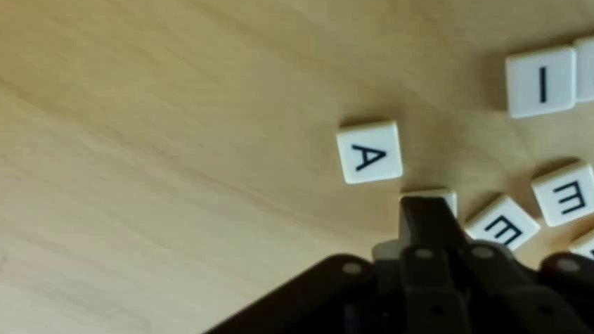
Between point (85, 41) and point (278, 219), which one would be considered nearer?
point (85, 41)

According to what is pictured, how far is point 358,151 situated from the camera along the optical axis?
16.1 centimetres

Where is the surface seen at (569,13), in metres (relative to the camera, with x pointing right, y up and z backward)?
(0.075, 0.043, -0.138)

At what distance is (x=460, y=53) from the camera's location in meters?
0.147

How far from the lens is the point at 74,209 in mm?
187

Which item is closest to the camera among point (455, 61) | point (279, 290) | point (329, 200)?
point (279, 290)

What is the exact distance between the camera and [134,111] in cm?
16.6

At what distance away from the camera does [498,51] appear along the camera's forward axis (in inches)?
5.73

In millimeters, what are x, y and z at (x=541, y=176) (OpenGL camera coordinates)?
(80, -3, -163)

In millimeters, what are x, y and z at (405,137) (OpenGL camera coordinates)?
(35, 9, -161)

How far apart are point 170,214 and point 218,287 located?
1.39 inches

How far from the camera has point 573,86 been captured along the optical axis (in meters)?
0.144

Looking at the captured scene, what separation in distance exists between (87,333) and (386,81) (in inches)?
6.25

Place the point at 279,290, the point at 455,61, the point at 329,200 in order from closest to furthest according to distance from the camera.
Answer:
the point at 279,290 < the point at 455,61 < the point at 329,200

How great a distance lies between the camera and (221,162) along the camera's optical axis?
0.172 metres

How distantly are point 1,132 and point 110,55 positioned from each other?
0.159 ft

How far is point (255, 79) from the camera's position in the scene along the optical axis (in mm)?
157

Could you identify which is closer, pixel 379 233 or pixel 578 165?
pixel 578 165

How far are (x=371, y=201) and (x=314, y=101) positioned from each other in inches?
1.59

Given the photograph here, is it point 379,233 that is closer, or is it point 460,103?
point 460,103

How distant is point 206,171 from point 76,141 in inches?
1.67

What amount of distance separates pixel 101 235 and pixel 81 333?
53 mm

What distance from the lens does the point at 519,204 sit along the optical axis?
16.9 cm
